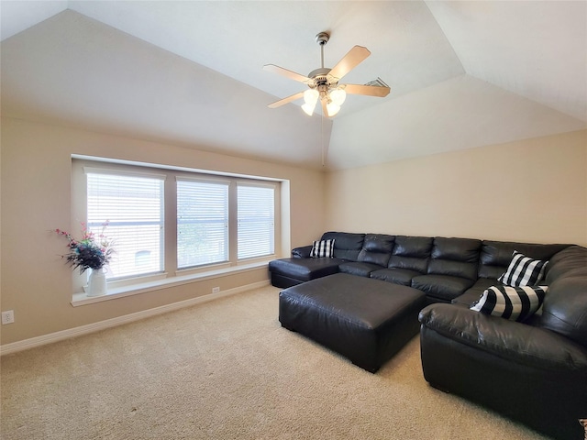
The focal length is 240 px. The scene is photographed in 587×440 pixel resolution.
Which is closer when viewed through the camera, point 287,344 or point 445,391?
point 445,391

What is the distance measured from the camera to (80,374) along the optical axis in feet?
6.58

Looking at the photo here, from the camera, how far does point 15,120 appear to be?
92.1 inches

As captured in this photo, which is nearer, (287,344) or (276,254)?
(287,344)

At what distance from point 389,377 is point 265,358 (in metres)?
1.08

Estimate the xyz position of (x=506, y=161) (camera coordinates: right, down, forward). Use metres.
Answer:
(3.05, -0.83, 3.40)

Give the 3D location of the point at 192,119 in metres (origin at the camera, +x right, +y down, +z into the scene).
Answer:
(-1.32, -1.31, 3.10)

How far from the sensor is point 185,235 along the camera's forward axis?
12.6 ft

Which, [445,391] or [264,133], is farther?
[264,133]

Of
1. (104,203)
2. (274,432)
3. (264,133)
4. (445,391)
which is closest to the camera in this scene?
(274,432)

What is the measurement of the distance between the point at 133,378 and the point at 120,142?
2.60m

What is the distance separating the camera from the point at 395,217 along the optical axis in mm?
4527

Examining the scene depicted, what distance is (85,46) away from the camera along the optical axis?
210 centimetres

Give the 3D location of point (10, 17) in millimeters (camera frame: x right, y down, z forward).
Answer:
(-2026, -1448, 1699)

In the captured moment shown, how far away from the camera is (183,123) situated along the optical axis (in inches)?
122

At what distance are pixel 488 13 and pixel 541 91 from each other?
159cm

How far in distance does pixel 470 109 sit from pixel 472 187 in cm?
118

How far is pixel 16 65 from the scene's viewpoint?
2.05 m

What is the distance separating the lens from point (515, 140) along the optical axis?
10.9 feet

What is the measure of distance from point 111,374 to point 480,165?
5.13 m

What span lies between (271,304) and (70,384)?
218 centimetres

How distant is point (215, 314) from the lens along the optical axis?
3.17 meters

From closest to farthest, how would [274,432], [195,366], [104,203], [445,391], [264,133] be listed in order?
[274,432] < [445,391] < [195,366] < [104,203] < [264,133]
